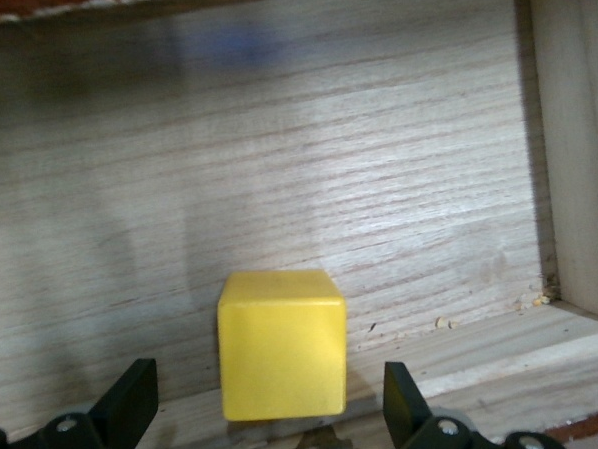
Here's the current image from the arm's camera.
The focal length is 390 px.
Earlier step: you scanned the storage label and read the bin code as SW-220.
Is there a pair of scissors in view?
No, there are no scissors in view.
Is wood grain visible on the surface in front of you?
Yes, it is.
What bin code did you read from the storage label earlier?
The bin code you read was SW-220.
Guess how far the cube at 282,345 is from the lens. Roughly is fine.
144 mm.
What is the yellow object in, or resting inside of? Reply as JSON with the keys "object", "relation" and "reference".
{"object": "yellow cube", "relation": "in", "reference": "wooden drawer or box"}
